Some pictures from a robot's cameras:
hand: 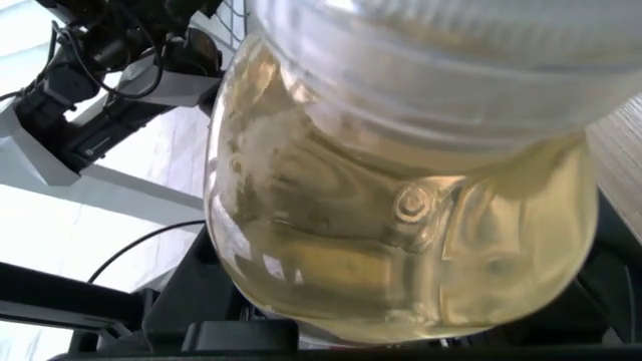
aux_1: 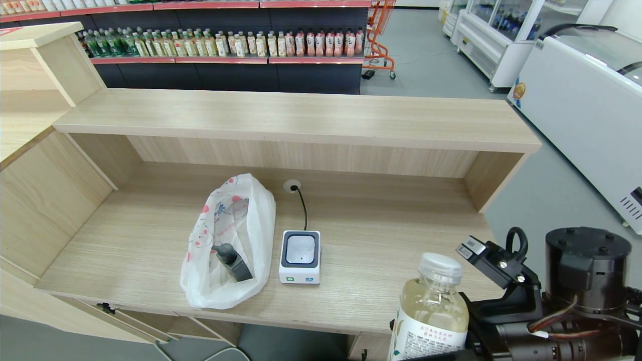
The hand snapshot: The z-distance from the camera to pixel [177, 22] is thirty-eight centimetres.
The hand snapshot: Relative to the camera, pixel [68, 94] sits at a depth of forty-three centimetres.
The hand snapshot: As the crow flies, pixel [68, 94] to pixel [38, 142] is ten centimetres.
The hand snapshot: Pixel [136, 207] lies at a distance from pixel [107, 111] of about one hundred twenty-two centimetres.
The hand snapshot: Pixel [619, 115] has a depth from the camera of thirty-one centimetres.
